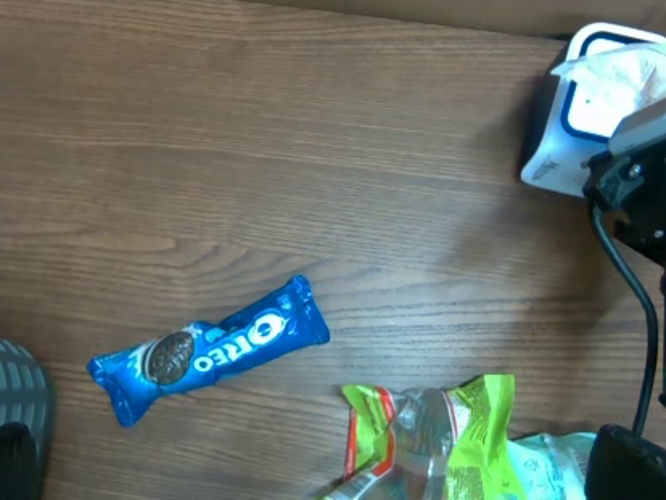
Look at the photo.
The barcode @ column 343, row 499 lies to the gripper's right.
The TCP must translate sideways to align with the green packet @ column 472, row 491, by 13.1 cm to the right.
The horizontal offset in the image from the tool tip to the blue packet @ column 208, row 351 is 7.7 cm to the left.
The up/down offset of the green packet @ column 472, row 491 from the tool axis, in the gripper's own frame, is 26.0 cm down.
